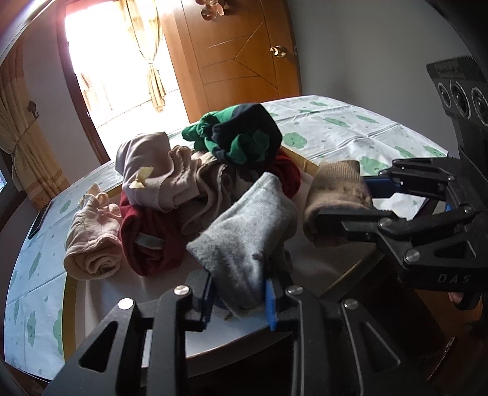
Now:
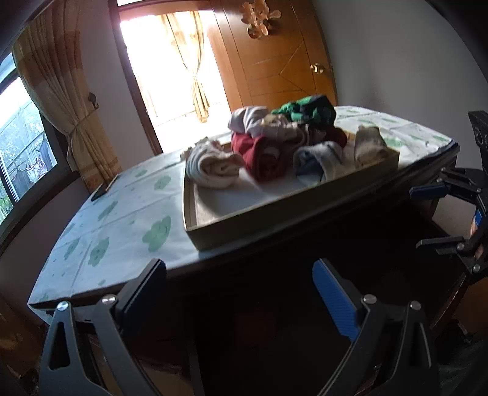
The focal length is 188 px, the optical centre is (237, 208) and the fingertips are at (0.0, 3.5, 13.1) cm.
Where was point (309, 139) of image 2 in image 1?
[223, 195]
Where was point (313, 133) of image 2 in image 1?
[235, 181]
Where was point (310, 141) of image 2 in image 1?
[227, 197]
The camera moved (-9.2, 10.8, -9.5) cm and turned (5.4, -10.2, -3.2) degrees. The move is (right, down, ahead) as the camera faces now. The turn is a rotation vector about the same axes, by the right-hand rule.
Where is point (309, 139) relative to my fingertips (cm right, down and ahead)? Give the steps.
In image 1: (223, 195)
Lens distortion: too large to triangulate
Depth by eye ≈ 25.4 cm
Right of the camera ≈ 10.8 cm
Down from the camera ≈ -10.4 cm
Offset = (right, down, depth) - fingertips = (10.8, -10.4, 25.4) - (0.0, 3.5, 13.1) = (10.8, -13.9, 12.3) cm
Would closing now pinch that exact spot? no
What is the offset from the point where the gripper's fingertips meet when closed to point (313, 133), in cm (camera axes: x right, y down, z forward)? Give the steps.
In image 1: (235, 181)
Lens distortion: too large to triangulate
Depth by eye ≈ 25.6 cm
Right of the camera ≈ 11.8 cm
Down from the camera ≈ -11.6 cm
Offset = (right, down, depth) - fingertips = (11.8, -11.6, 25.6) - (0.0, 3.5, 13.1) = (11.8, -15.1, 12.5) cm
Would closing now pinch that exact spot? no
